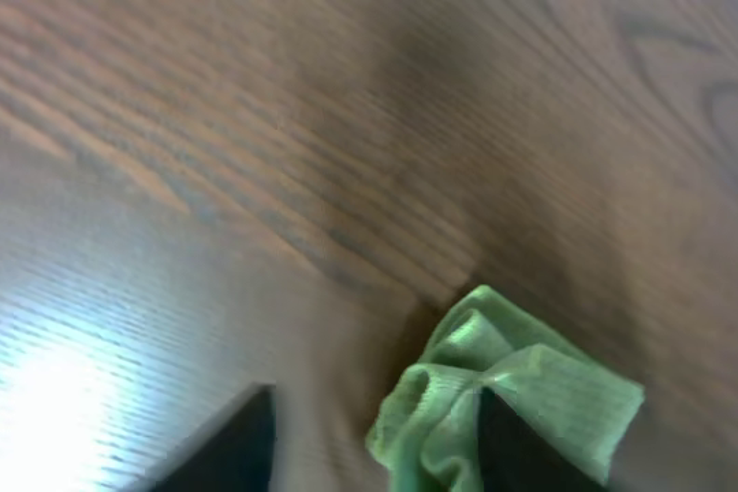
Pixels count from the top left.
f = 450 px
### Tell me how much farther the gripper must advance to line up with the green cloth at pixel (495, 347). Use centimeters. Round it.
about 14 cm

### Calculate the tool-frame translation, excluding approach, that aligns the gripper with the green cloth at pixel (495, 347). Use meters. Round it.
right 0.08 m, down 0.10 m

